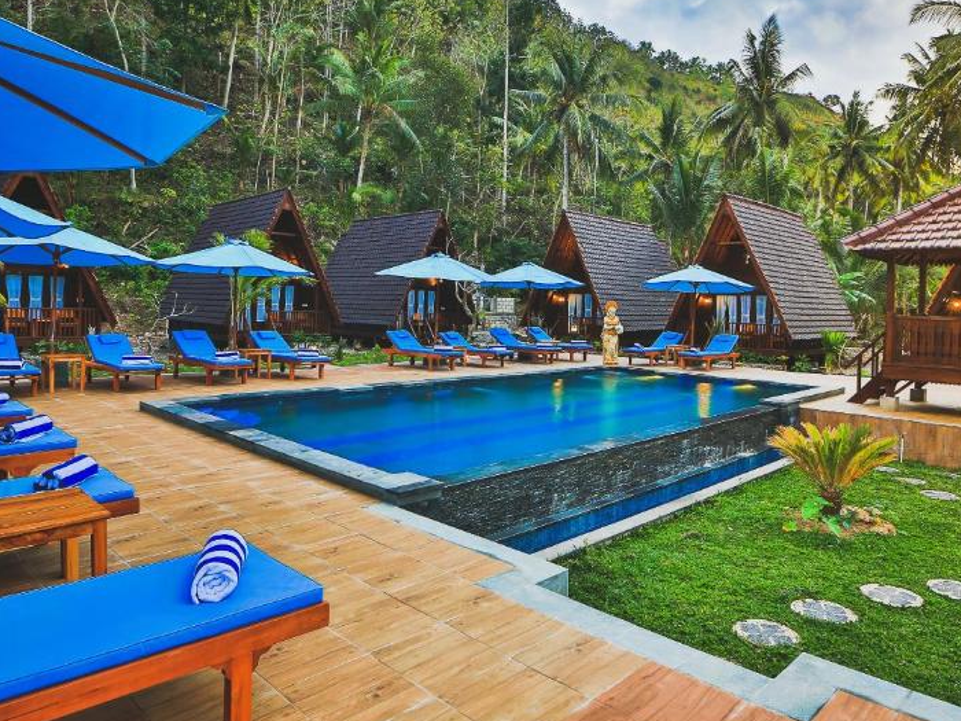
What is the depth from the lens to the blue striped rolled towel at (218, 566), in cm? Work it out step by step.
Edges: (229, 528), (209, 603)
Real span across the line of sight ≈ 29.1 cm
Apparent span = √((229 − 209)² + (603 − 528)²) = 78 px
Focal length ≈ 680 px
Depth = focal length × real span / apparent span = 680 × 29.1 / 78 = 253.7 cm
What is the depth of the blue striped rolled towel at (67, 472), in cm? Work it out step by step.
Edges: (36, 488), (97, 461)
Real span across the line of sight ≈ 37.9 cm
Apparent span = √((97 − 36)² + (488 − 461)²) = 67 px
Depth = focal length × real span / apparent span = 680 × 37.9 / 67 = 384.7 cm
